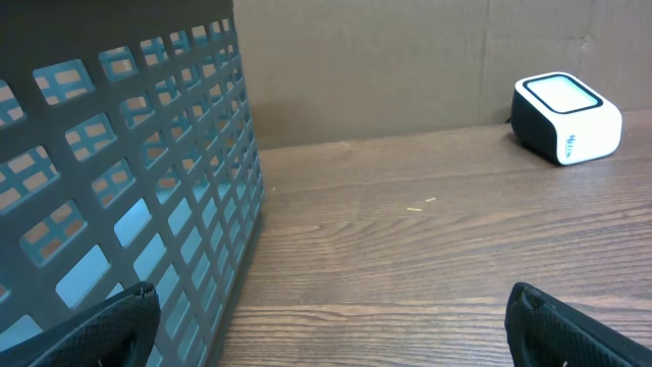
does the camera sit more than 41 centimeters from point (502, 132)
Yes.
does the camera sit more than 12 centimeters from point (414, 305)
Yes.
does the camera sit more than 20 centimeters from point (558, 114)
Yes.
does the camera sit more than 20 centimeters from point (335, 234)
Yes.
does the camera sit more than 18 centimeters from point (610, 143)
Yes.
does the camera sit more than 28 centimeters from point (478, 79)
Yes.
